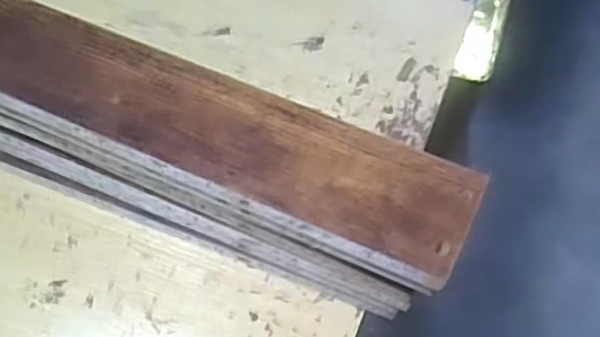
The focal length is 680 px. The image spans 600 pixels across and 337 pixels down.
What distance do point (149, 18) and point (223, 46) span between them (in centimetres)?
6.5

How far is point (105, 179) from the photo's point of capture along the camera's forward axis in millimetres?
431

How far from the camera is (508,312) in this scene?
1300 millimetres

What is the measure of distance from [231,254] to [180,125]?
0.12m

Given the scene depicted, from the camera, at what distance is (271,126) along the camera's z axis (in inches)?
13.91

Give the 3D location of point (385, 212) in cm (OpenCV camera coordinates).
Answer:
(4.1, 2.2, 33.1)

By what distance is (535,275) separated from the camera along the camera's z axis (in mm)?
1354

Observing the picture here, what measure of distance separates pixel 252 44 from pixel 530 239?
101.2 centimetres

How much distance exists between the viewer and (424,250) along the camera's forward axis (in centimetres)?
32.3

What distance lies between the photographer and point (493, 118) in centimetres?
147.7

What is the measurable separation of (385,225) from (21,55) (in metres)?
0.22

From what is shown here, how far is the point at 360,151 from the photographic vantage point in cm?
34.8

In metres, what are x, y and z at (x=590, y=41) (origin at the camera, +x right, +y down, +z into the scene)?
(0.663, -0.282, 1.663)

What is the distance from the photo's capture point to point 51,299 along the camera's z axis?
43.3 cm

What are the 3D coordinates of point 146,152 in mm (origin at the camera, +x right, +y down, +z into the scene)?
(-79, -7, 345)

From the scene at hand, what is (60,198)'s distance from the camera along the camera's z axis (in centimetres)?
46.6
